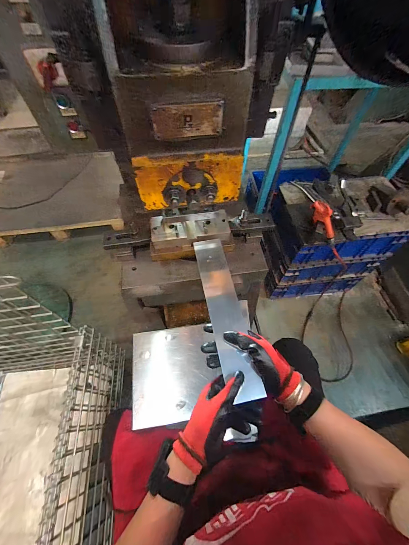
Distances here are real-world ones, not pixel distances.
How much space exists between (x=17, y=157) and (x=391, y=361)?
2485 millimetres

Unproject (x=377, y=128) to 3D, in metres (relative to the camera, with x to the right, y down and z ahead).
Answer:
(1.547, -1.295, 2.115)

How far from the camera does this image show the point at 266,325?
1234 mm

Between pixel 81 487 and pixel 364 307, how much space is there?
1.371 meters

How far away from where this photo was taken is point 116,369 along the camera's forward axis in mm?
904

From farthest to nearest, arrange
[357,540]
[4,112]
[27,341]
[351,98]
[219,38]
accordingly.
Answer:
1. [351,98]
2. [4,112]
3. [27,341]
4. [219,38]
5. [357,540]

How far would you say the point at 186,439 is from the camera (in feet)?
1.093

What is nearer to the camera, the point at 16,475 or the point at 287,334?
the point at 16,475

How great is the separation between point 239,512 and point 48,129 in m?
0.745

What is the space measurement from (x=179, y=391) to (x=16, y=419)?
2.357ft

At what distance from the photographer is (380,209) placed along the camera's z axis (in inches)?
35.73

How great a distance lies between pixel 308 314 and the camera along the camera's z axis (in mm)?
1223

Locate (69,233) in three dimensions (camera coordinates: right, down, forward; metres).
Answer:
(-0.805, -0.233, 1.411)

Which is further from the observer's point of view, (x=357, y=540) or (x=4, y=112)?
(x=4, y=112)

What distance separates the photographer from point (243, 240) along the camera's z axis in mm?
613

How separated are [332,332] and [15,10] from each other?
54.83 inches

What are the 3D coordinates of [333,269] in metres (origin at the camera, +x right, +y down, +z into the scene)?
(0.587, -0.013, 1.073)

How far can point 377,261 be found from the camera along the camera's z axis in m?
1.048

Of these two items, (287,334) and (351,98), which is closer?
(287,334)

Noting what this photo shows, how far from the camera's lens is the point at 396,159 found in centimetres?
101.8

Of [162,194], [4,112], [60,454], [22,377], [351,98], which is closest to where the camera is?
[162,194]

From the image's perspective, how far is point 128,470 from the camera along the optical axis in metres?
0.475

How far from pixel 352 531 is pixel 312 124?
104.03 inches
